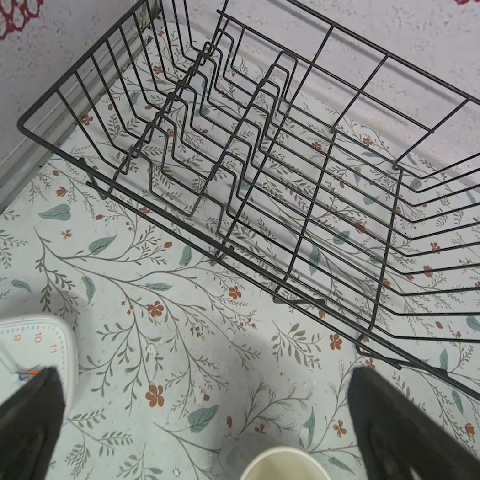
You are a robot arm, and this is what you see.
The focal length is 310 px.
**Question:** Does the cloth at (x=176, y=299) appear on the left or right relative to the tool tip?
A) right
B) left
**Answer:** B) left

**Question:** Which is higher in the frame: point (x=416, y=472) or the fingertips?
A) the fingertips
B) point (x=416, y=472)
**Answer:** A) the fingertips

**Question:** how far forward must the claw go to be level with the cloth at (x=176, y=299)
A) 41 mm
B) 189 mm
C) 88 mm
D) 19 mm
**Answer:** B) 189 mm

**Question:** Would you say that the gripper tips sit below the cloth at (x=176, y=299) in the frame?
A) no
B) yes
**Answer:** B) yes

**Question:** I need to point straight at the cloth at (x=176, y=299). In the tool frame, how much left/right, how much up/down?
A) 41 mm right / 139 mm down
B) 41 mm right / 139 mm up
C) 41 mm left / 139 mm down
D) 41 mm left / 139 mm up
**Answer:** C) 41 mm left / 139 mm down

